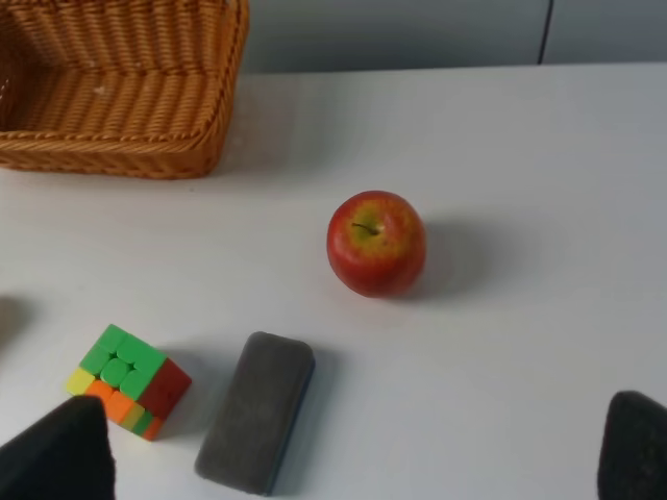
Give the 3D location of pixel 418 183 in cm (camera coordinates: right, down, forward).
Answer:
(7.5, -6.1, 57.8)

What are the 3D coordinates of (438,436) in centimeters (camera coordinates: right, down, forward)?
(7.5, 13.6, 46.5)

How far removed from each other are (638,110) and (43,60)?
0.617 meters

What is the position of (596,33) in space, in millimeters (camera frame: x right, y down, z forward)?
(275, -229, 676)

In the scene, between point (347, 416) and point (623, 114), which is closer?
point (347, 416)

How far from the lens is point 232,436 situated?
0.453 meters

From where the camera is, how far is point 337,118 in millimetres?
629

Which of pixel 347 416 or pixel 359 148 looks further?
pixel 359 148

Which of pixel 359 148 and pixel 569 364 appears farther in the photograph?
pixel 359 148

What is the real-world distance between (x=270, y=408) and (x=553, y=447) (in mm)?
204

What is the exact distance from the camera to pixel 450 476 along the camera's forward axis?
0.452 meters

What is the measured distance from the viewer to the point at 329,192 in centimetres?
58.2

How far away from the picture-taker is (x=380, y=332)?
507 mm

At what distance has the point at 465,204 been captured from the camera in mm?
562

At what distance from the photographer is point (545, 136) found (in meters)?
0.593

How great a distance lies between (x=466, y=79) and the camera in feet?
2.107

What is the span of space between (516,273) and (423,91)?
22.0 centimetres

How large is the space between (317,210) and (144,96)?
24.5cm

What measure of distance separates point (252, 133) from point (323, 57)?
0.181m

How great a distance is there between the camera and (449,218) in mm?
556

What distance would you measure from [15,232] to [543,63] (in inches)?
22.66
